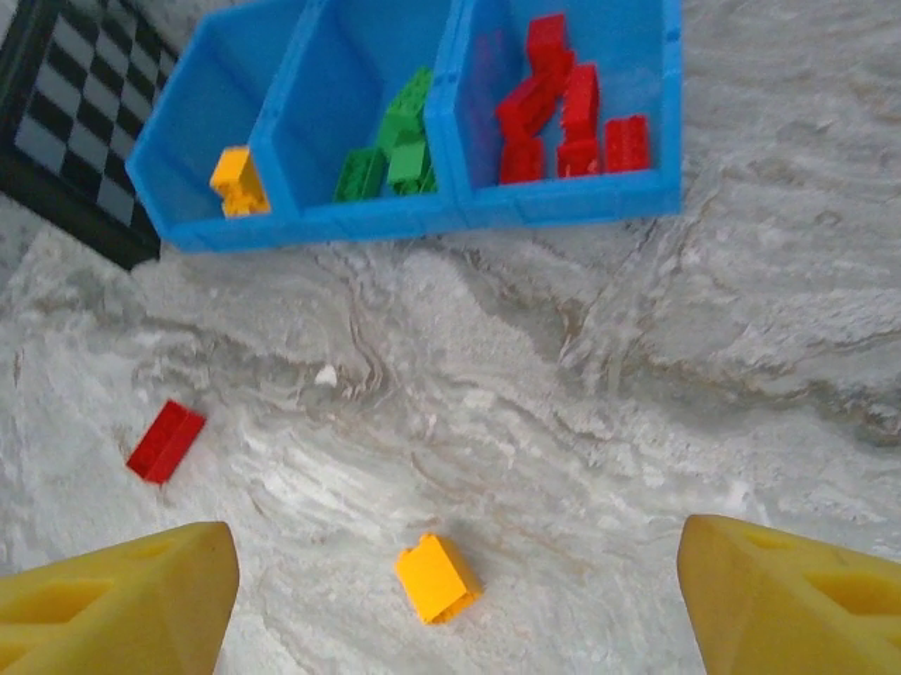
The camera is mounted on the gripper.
Question: On a centred gripper, which side is a bumper pad against the blue tray at (296, 80) least needed, left or right?
Answer: right

Question: If a hook dragged the red lego at (164, 446) horizontally until it reached the nearer side edge of the picture, would it move left or right?
Answer: left

Question: Which edge of the photo, right or left, is the red lego at (164, 446) nearer to?
Answer: left

